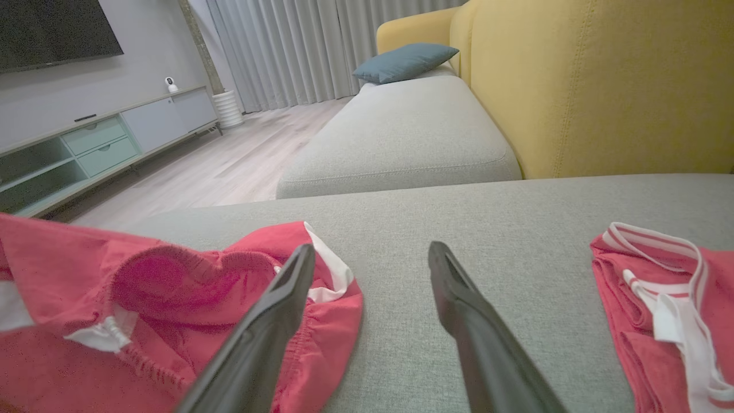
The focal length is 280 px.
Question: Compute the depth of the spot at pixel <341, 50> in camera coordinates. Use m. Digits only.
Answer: 3.31

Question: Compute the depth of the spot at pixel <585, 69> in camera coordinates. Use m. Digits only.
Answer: 0.40

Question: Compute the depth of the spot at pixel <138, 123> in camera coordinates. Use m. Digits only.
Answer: 2.10

